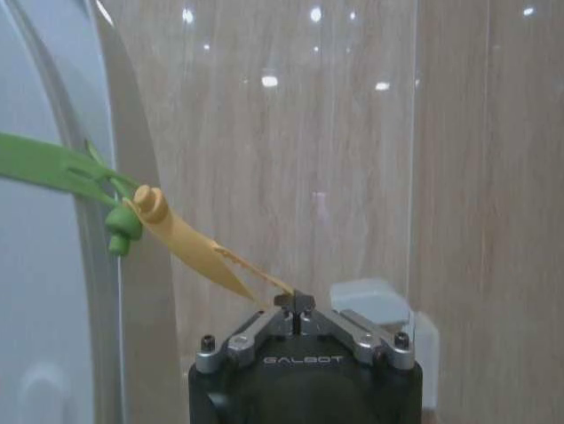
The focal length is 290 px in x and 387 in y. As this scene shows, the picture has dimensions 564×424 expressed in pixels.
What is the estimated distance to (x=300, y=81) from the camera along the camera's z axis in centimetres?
66.7

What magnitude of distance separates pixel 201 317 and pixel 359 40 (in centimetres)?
59.4

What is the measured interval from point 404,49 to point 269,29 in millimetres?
307

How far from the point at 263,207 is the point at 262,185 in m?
0.04

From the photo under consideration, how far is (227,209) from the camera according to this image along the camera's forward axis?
68.4 cm

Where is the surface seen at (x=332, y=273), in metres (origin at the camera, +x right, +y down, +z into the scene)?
(0.116, 0.105, 0.663)

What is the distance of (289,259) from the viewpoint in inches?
26.75

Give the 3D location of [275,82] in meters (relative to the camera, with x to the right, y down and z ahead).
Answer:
(-0.015, -0.227, 0.672)

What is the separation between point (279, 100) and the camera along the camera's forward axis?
2.207 ft

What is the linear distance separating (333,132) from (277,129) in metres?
0.13

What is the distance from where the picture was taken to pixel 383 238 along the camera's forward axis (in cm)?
65.5

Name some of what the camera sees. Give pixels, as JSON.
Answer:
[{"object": "lid", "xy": [34, 292]}]

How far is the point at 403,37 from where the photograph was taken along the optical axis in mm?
636

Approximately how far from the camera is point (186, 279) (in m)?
0.67

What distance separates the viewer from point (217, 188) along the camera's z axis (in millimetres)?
694
